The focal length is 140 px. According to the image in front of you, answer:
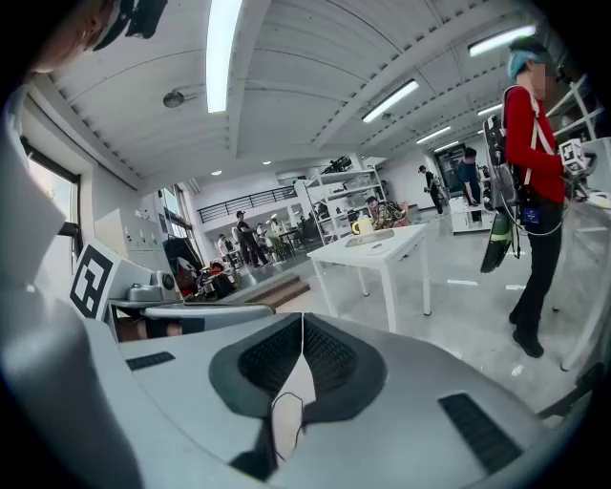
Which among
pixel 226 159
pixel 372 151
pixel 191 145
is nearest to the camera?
pixel 191 145

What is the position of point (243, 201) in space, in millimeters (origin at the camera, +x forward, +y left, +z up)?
(6017, 2693, 1800)

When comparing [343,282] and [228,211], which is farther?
[228,211]

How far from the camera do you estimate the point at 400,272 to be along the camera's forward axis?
5.835 feet

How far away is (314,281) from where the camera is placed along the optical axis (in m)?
2.52

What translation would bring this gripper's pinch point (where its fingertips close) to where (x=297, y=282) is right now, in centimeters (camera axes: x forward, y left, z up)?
(242.1, 12.0, -67.9)

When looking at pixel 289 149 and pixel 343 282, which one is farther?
pixel 289 149

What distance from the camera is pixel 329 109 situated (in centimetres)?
206.9

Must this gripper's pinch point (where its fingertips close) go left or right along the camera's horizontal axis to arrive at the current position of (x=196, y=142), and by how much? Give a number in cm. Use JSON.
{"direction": "left", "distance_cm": 175.2}

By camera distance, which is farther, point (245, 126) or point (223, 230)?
point (223, 230)

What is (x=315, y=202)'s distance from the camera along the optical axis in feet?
10.29

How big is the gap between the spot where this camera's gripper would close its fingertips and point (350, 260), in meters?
0.77

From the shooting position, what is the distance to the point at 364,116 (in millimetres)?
2021

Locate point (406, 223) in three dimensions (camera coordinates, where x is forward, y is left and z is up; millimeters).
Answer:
(2189, -1764, 304)

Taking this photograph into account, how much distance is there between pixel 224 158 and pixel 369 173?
342.5 centimetres

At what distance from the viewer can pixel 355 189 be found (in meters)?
3.02

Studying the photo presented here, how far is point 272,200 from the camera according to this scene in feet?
20.66

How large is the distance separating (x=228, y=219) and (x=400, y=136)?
24.287 feet

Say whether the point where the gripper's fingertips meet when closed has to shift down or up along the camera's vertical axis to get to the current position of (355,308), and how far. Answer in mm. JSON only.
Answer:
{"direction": "down", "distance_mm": 684}

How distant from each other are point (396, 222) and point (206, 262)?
722.1cm

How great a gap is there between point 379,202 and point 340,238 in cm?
100.5

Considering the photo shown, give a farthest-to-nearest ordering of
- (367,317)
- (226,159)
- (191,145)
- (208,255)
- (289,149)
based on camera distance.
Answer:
(208,255) → (289,149) → (226,159) → (191,145) → (367,317)

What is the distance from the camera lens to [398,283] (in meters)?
1.57

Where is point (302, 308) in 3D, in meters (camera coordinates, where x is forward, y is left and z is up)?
(1.771, 0.030, -0.878)

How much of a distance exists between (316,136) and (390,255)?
3393 millimetres

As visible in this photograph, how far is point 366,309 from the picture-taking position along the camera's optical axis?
136.4 cm

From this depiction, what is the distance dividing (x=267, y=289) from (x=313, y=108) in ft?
10.75
